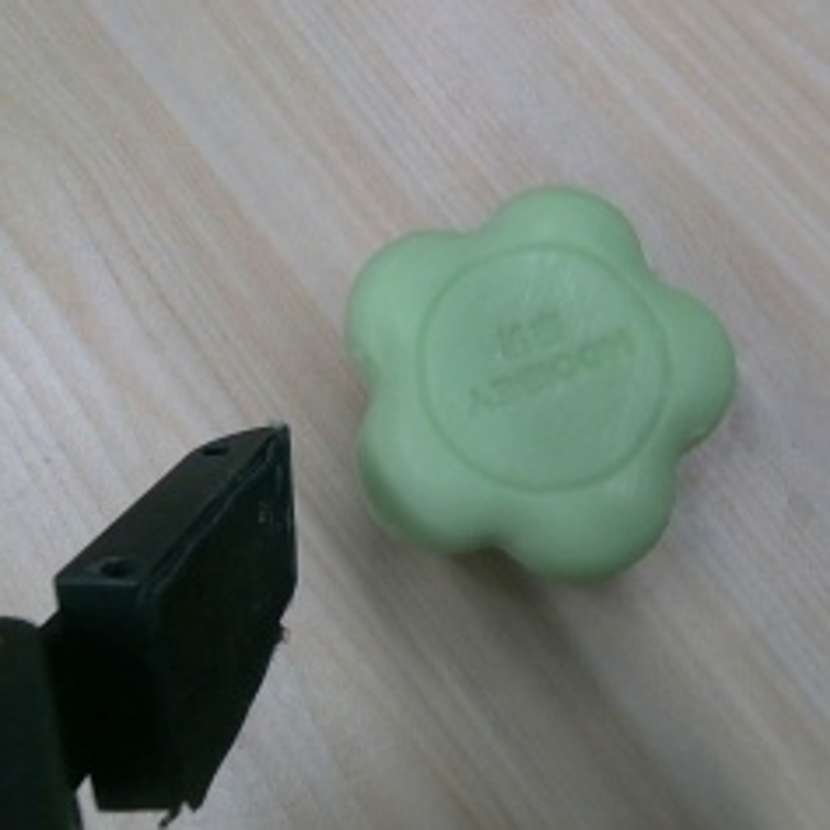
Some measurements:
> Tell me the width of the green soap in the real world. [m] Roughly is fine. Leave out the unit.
0.06
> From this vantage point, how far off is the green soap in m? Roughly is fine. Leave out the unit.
0.12
